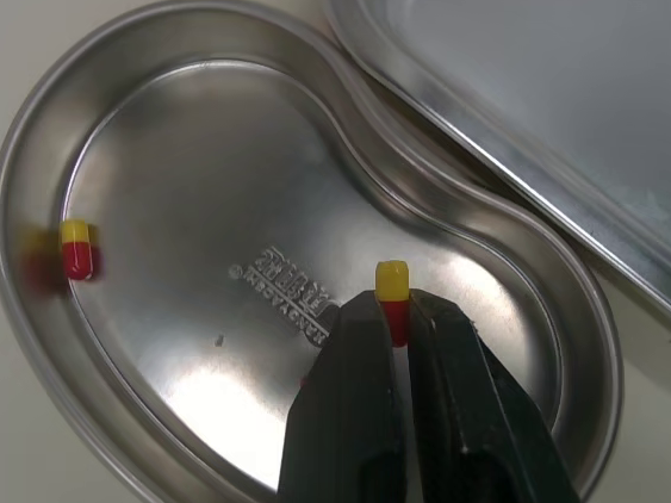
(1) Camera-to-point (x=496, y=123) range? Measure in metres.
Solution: 0.152m.
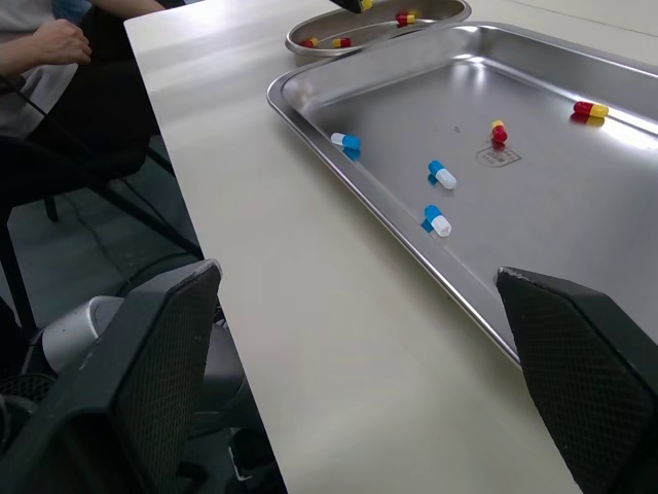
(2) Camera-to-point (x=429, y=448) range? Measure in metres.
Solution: 0.131m.
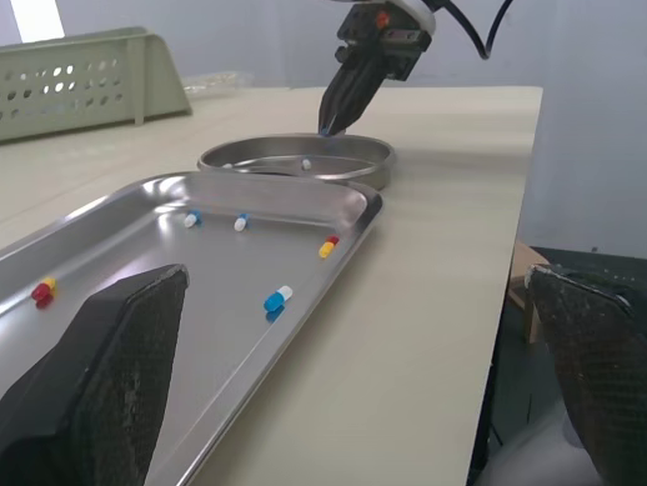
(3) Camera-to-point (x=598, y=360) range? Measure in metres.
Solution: 0.078m.
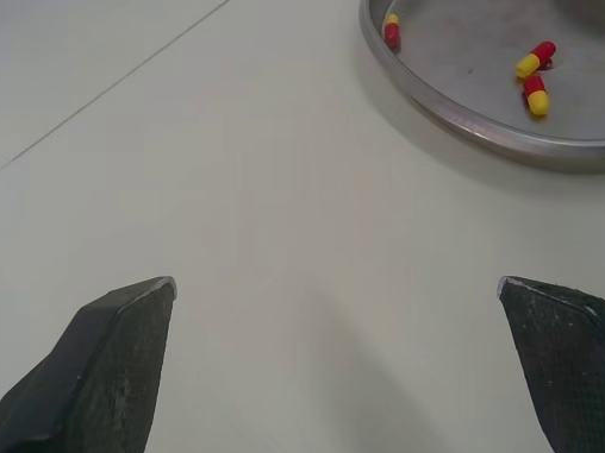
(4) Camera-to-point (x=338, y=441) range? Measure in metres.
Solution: 0.159m.
